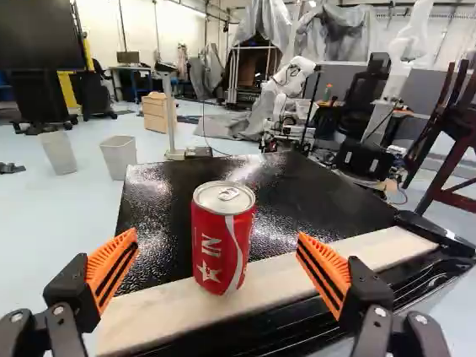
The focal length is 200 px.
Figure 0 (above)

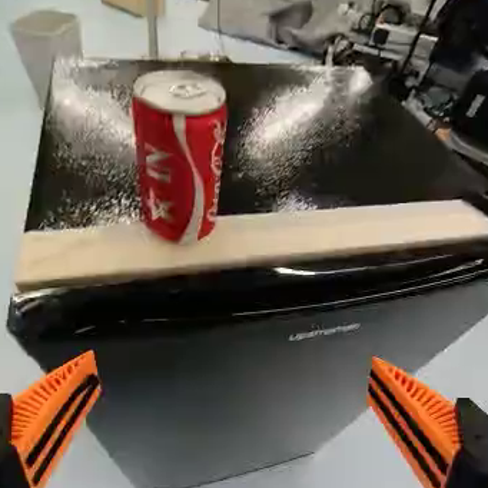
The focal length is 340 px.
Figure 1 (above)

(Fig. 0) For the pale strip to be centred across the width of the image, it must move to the right.
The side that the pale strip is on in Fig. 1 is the right.
